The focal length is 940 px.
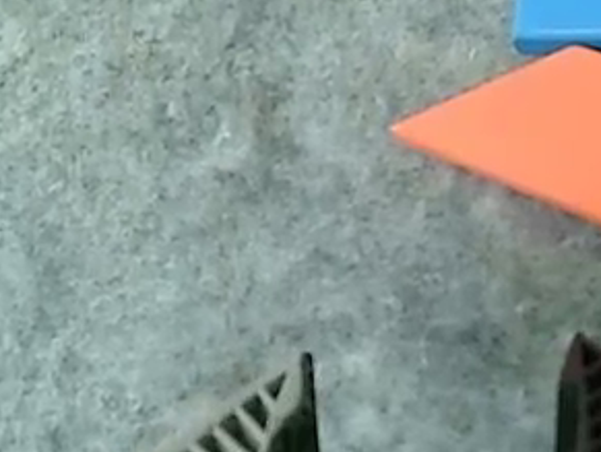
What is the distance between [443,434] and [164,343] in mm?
54

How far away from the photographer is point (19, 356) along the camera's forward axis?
0.599 ft

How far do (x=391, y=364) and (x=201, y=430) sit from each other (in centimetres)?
5.0

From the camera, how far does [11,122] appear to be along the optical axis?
0.193 metres

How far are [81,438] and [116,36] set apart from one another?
0.251 feet

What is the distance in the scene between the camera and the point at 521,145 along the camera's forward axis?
0.138 metres

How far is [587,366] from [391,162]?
0.057 m

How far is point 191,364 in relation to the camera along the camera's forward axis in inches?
6.62

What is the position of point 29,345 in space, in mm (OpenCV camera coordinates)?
(-50, 23, 182)

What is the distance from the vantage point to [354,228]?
0.160 m

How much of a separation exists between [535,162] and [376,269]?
3.4cm

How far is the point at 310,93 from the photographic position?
16.8cm

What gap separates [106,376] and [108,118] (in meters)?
0.049

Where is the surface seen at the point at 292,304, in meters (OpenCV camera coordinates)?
(-0.001, 0.014, 0.162)

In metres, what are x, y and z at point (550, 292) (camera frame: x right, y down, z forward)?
(0.039, 0.010, 0.144)

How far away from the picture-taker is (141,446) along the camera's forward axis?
169 millimetres

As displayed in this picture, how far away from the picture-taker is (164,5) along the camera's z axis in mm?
184

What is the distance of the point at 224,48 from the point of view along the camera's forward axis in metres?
0.177
